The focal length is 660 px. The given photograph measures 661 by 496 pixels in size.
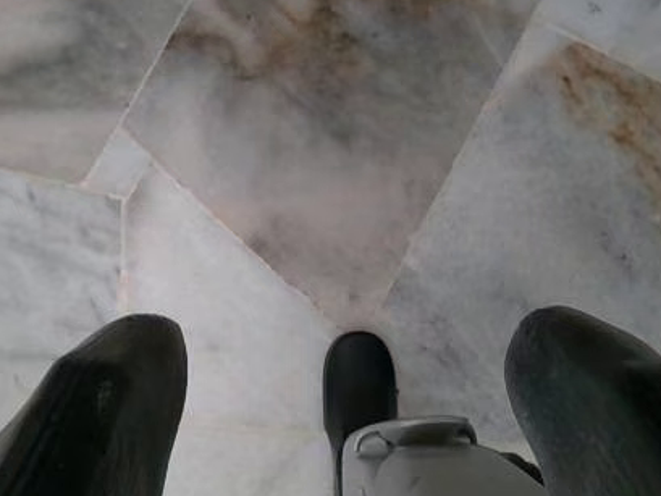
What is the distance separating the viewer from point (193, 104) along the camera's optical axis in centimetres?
68.0

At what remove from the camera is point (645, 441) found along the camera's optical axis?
6.7 centimetres

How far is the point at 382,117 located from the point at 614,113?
0.243 m

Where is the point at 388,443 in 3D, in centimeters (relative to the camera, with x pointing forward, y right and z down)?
(33.7, 3.0, 10.2)

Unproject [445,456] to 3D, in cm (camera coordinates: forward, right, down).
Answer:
(28.7, 5.1, 9.3)

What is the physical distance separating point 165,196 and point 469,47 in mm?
349

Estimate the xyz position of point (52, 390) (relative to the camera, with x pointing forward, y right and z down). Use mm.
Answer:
(68, -30, 15)

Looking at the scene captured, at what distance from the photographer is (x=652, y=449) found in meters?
0.066

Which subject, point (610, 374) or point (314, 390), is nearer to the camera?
point (610, 374)

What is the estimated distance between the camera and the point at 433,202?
2.232ft

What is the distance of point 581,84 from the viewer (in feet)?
2.311

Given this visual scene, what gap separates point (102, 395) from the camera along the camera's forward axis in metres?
0.069

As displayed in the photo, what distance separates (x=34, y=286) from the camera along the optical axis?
65.6cm

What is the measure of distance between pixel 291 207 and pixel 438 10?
257 millimetres

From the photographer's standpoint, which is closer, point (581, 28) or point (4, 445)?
point (4, 445)

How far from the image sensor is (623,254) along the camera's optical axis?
2.252 feet

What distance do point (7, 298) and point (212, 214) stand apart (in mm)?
227

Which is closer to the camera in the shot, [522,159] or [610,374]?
[610,374]

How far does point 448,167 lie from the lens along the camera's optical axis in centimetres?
68.5

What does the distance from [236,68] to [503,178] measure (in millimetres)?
296

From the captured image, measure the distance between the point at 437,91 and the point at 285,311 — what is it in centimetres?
27.5
